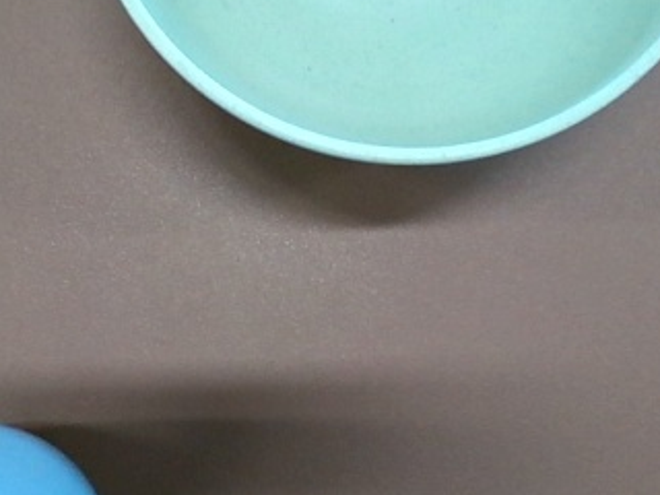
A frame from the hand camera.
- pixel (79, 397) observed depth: 0.20m
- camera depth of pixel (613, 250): 0.22m
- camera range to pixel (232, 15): 0.19m
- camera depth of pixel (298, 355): 0.21m
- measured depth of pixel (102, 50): 0.21m
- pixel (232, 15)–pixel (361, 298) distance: 0.08m
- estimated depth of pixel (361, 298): 0.21m
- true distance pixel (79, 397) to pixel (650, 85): 0.17m
